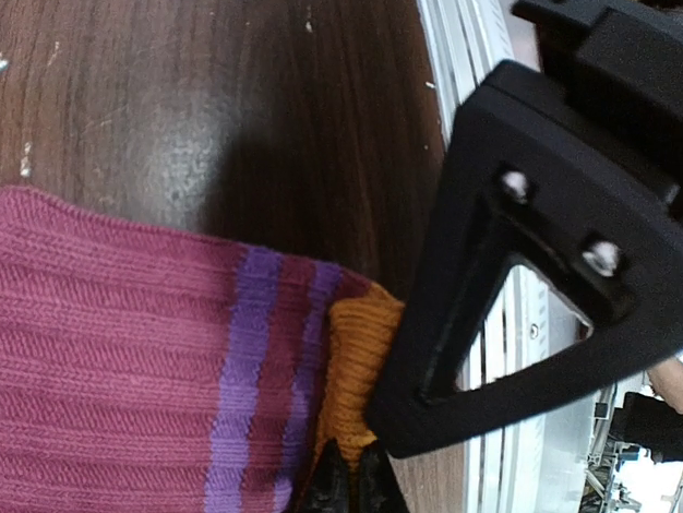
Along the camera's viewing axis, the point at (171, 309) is 67 mm out.
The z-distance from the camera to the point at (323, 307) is 94 mm.
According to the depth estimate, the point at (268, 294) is 84 mm from the camera.
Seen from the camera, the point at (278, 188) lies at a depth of 91 mm.
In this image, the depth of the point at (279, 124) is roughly 92 mm.
